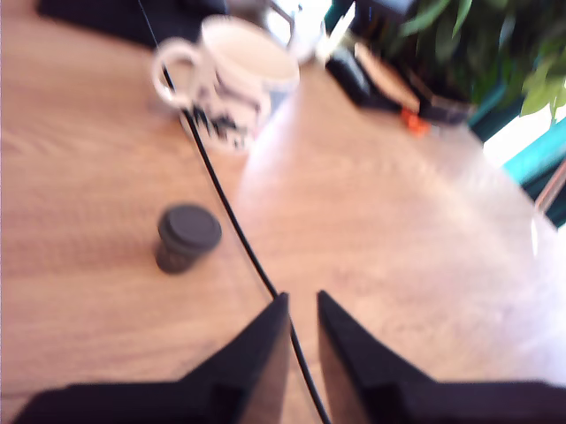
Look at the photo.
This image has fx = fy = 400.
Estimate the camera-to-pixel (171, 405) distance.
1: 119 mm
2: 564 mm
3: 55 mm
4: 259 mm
3: 55 mm
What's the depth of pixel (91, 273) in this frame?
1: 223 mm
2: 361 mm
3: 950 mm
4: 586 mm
1: 223 mm
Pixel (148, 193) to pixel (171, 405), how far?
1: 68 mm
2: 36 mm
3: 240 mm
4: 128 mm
3: 240 mm
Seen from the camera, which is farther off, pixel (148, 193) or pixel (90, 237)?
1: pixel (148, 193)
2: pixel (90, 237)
1: pixel (148, 193)
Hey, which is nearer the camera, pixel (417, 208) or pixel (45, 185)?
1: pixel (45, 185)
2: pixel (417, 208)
1: pixel (45, 185)
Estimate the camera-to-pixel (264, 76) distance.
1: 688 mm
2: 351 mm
2: 351 mm
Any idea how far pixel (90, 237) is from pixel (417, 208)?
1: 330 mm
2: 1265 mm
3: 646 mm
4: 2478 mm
1: 330 mm
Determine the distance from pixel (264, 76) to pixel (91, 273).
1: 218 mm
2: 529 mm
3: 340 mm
1: 218 mm
